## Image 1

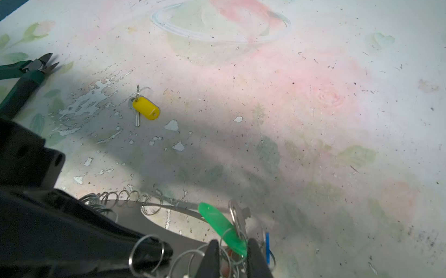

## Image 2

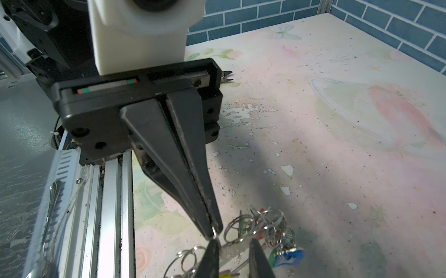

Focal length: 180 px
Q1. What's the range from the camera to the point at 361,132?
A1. I'd say 0.329 meters.

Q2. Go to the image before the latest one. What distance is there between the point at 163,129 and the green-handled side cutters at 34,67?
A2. About 0.262 meters, straight-line.

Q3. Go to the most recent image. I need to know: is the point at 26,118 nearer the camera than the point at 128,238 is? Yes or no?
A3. No

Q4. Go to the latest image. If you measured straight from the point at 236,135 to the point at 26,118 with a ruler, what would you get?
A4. It's about 0.470 meters.

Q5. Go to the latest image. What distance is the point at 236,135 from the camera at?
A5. Approximately 0.350 meters.

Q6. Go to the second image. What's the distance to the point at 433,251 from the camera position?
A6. Somewhere near 0.211 meters.

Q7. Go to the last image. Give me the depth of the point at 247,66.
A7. I'd say 0.487 meters.

